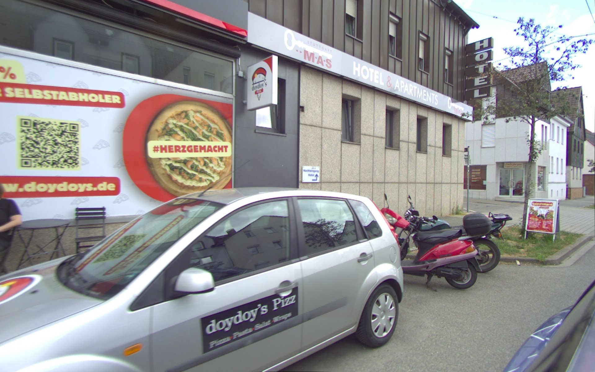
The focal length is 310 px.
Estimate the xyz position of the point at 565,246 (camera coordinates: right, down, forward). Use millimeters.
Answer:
(6234, 1426, 7062)

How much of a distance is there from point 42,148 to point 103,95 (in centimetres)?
118

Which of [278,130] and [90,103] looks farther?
[278,130]

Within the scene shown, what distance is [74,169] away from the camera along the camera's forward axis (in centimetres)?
483

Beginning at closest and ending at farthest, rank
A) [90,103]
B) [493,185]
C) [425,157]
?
1. [90,103]
2. [425,157]
3. [493,185]

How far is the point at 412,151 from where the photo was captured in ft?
36.6

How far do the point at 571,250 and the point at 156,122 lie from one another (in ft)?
29.9

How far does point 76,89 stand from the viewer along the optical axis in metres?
4.81

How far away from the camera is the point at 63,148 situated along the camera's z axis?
15.5 feet

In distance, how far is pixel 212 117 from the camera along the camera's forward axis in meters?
6.26

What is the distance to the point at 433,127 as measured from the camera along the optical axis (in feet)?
39.9

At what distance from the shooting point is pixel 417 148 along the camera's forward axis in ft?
39.2

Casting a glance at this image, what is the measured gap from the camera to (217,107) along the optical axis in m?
6.34

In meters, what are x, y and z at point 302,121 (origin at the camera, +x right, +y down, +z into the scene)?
(0.23, -1.48, 7.70)

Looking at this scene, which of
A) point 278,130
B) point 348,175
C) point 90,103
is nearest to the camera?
point 90,103

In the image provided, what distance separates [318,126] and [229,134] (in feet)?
8.47

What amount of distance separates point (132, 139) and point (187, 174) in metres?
1.12

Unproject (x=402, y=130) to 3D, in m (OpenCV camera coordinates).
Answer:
(3.76, -1.74, 10.65)

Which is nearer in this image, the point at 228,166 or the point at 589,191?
the point at 228,166

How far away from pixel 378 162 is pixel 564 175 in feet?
96.4

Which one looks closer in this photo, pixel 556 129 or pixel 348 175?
pixel 348 175

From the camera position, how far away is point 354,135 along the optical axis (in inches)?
370

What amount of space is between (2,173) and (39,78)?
1402mm
